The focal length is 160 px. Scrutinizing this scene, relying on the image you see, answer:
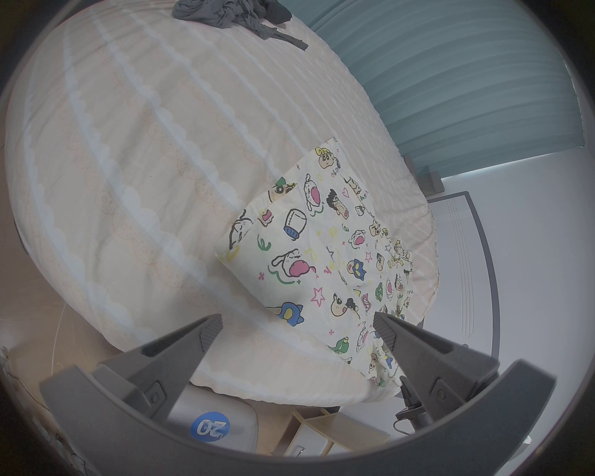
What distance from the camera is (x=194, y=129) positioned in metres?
0.136

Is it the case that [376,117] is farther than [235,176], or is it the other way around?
[376,117]

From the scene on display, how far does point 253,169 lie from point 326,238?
142 millimetres

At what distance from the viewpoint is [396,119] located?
40.35 inches

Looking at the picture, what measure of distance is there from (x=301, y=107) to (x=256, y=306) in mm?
355

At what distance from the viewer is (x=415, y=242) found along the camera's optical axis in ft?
1.928

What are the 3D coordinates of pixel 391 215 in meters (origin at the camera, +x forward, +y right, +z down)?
(0.483, 0.313, -0.076)

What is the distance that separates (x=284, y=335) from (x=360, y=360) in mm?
207

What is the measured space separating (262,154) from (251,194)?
6.3 centimetres

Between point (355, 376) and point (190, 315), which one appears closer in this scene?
point (190, 315)

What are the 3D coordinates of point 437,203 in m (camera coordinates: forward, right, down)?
(1.082, 1.197, -0.298)

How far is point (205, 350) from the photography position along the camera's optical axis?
0.073 metres

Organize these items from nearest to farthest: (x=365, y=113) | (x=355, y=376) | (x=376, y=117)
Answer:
1. (x=355, y=376)
2. (x=365, y=113)
3. (x=376, y=117)

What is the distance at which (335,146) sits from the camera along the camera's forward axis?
299mm

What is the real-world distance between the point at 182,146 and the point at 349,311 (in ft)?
0.974

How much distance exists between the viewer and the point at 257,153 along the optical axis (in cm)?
18.9

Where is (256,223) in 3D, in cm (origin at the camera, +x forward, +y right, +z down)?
(14.4, -3.6, -1.3)

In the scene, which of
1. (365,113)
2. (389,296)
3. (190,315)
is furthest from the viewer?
(365,113)

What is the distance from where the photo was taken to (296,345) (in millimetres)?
182

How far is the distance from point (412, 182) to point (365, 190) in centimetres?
83.2

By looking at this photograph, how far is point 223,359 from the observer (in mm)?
126

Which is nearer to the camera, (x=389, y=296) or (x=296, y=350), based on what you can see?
(x=296, y=350)

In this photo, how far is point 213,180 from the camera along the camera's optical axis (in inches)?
5.84
